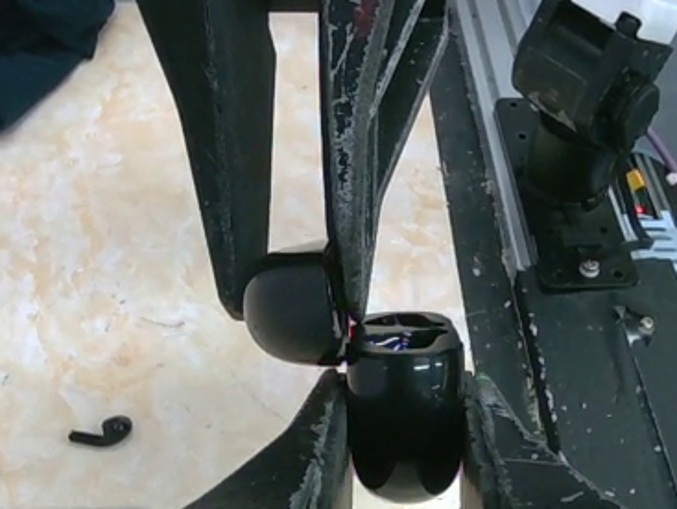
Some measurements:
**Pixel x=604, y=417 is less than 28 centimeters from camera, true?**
no

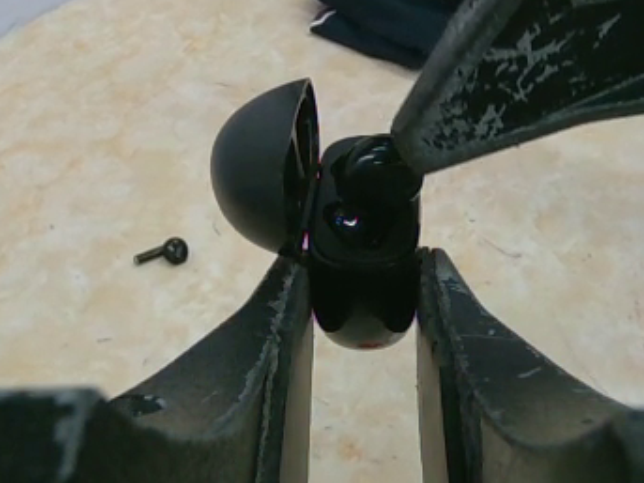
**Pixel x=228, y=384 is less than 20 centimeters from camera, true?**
yes

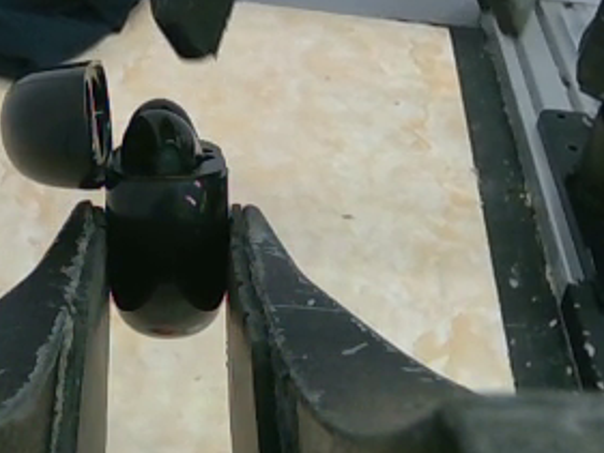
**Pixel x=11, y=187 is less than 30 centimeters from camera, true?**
no

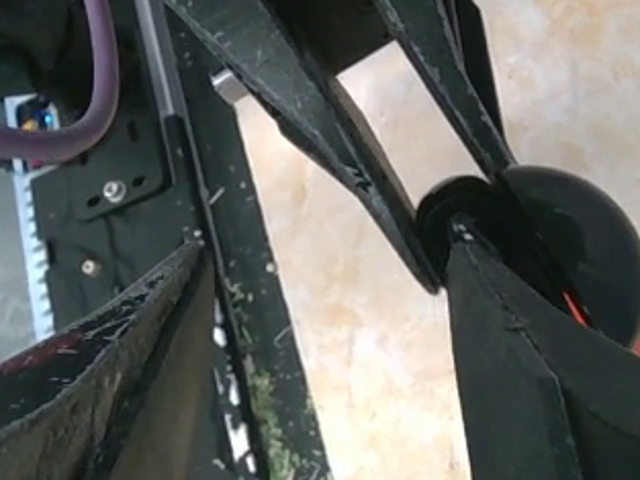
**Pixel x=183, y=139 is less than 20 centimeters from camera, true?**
no

